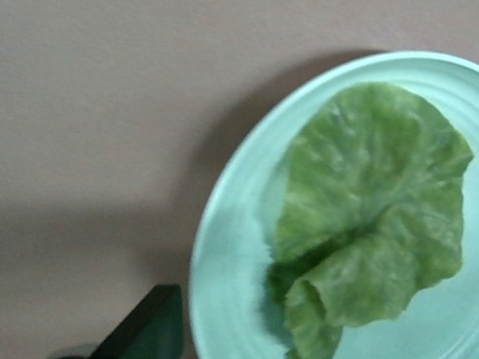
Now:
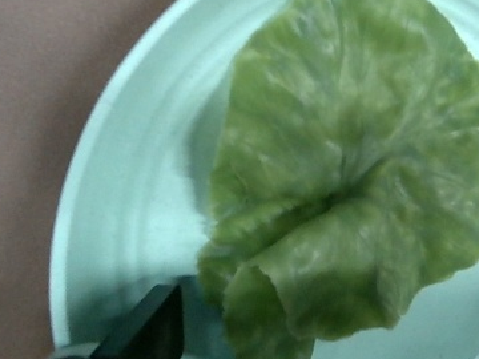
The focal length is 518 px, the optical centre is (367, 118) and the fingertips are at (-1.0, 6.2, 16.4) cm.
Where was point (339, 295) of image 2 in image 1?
[360, 298]
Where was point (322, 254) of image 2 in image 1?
[348, 271]
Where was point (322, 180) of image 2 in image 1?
[348, 220]
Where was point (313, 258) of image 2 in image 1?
[343, 274]
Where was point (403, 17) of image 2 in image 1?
[403, 109]
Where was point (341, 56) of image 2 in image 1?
[360, 137]
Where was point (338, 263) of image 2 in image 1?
[359, 277]
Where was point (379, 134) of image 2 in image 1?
[386, 188]
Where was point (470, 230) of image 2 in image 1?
[451, 252]
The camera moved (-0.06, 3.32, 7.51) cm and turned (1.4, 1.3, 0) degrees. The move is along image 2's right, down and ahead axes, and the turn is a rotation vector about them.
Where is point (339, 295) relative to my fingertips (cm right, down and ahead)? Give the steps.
In image 1: (360, 298)
Lens distortion: small, but there's too little parallax to triangulate reliably
Depth ≈ 15.0 cm
Right of the camera = (x - centre x) * depth / focal length = (339 - 367) * 15.0 / 518 = -0.8 cm
Down from the camera = (y - centre y) * depth / focal length = (295 - 118) * 15.0 / 518 = 5.1 cm
Offset = (right, down, depth) - fingertips = (-0.8, 5.1, 15.0) - (-1.0, 6.2, 16.4) = (0.2, -1.1, -1.4) cm
If I closed now, would that point be between the fingertips? maybe
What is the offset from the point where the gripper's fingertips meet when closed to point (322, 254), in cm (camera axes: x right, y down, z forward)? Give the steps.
In image 1: (348, 271)
Lens distortion: small
Without the rotation = (348, 271) rotated by (-1.4, -1.3, 0) degrees = (336, 285)
Disparity in y = 285 - 254 = 31 px
Pixels from centre = 285 - 118 = 167 px
Depth = (focal length * move down - pixels from centre * move ahead) / disparity = (518 * 3.32 - 167 * 7.51) / 31 = (1719.76 - 1254.17) / 31 = 465.59 / 31 = 15.0 cm
Right of the camera = (x - centre x) * depth / focal length = (322 - 367) * 15.0 / 518 = -1.3 cm
Down from the camera = (y - centre y) * depth / focal length = (254 - 118) * 15.0 / 518 = 3.9 cm
Offset = (right, down, depth) - fingertips = (-1.3, 3.9, 15.0) - (-1.0, 6.2, 16.4) = (-0.3, -2.3, -1.4) cm
If I closed now, would that point be between the fingertips? no
